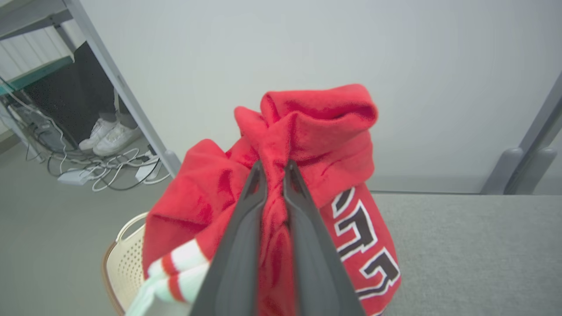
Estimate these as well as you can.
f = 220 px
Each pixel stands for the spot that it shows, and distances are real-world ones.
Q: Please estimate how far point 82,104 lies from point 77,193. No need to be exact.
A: around 65 cm
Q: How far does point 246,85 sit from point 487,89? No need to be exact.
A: around 49 cm
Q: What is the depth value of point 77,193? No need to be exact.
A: around 100 cm
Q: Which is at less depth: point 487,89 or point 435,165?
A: point 487,89
